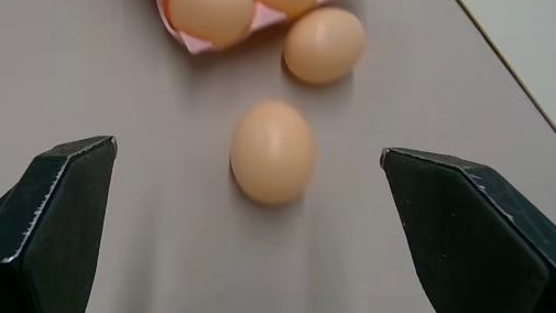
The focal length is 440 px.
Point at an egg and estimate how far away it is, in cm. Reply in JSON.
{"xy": [272, 155], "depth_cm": 18.5}
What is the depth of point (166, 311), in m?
0.176
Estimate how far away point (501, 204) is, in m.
0.066
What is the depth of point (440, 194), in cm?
7.9
